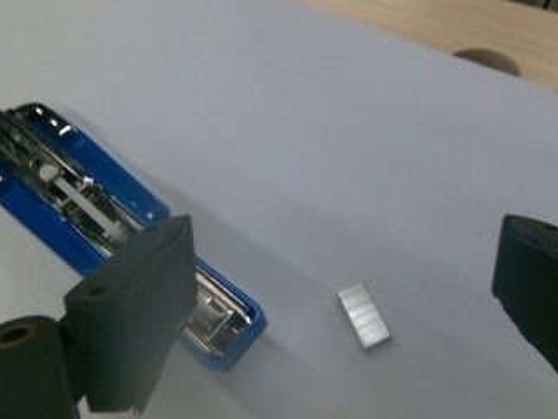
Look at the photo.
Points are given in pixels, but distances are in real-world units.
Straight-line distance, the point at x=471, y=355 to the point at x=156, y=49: 10.6 inches.
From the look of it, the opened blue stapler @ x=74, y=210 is 6.6 inches from the camera.
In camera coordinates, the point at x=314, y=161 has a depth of 7.8 inches.
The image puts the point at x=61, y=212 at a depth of 6.7 inches.
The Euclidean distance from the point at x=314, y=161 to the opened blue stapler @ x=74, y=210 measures 4.4 inches.
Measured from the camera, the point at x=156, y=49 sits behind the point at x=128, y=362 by 8.2 inches.
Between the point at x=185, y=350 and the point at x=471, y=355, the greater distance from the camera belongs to the point at x=185, y=350.
